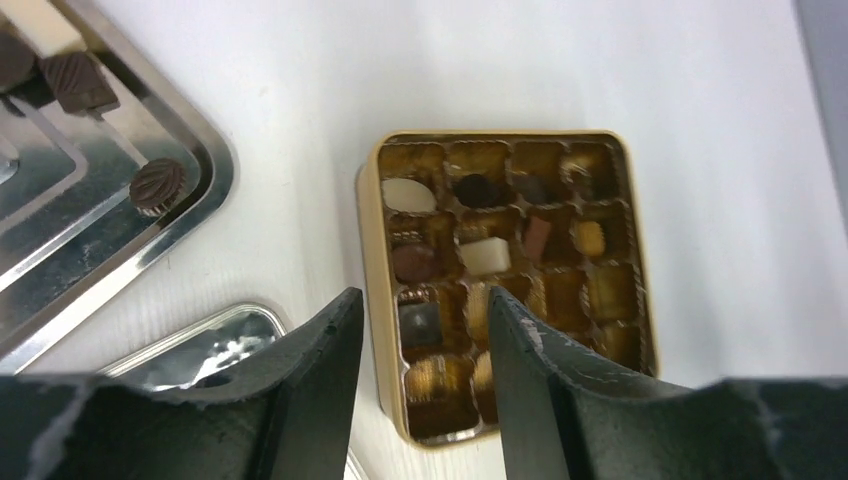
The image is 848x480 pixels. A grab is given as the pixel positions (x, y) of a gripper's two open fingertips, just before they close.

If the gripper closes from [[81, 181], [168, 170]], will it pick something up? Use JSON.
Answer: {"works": false, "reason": "finger_hits_object"}

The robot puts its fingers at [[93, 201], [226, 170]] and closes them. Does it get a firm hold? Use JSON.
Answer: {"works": false, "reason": "blocked"}

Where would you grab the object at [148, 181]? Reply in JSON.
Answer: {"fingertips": [[132, 158], [192, 211]]}

